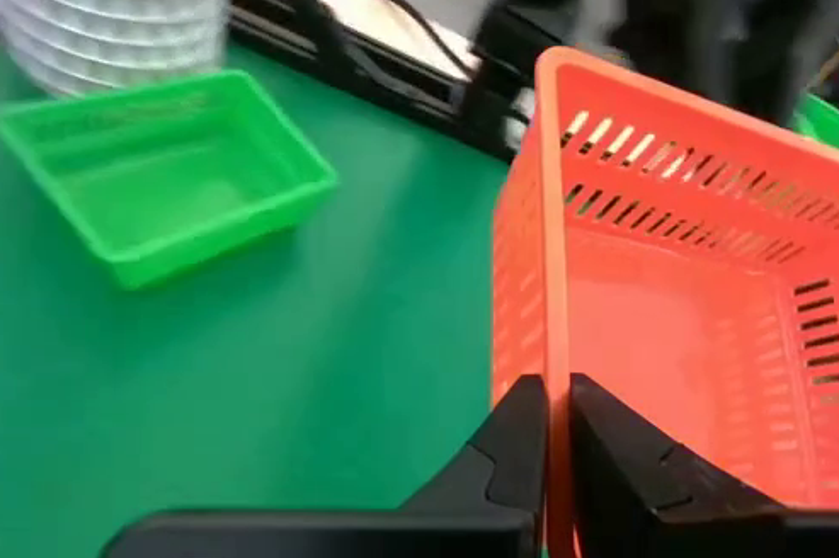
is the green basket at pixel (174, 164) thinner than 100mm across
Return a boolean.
False
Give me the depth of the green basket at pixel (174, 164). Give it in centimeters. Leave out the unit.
38.5
